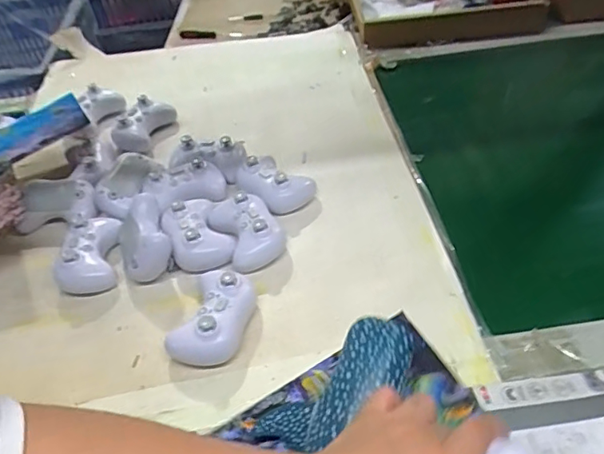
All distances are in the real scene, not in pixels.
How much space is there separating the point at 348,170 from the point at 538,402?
0.404m

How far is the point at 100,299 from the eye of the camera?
0.606 metres

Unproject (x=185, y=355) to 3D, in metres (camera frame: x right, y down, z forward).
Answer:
(-0.117, 0.129, 0.515)

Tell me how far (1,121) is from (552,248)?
2.900 ft

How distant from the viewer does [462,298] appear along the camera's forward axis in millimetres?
556

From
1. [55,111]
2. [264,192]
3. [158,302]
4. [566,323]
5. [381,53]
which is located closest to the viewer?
[566,323]

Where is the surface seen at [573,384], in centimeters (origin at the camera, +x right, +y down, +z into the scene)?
(25.5, 14.8, 48.2)

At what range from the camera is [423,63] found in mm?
1017

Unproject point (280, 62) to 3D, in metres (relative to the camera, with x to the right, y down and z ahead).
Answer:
(-0.045, -0.335, 1.045)

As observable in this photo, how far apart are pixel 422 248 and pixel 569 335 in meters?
0.178

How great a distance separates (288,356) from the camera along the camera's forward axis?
53.4 centimetres

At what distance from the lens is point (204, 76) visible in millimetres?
995

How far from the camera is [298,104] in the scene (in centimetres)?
87.3

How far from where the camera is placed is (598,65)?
1.090 m

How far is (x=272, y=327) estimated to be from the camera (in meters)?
0.558

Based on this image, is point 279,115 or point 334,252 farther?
point 279,115

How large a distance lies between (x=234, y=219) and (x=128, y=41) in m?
2.134

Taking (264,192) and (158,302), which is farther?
(264,192)

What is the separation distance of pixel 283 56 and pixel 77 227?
60.2 cm

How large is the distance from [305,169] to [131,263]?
0.288m

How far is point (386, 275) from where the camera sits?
593 millimetres

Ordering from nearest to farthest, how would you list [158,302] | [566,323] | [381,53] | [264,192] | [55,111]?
1. [566,323]
2. [158,302]
3. [264,192]
4. [55,111]
5. [381,53]

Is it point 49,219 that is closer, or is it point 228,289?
point 228,289
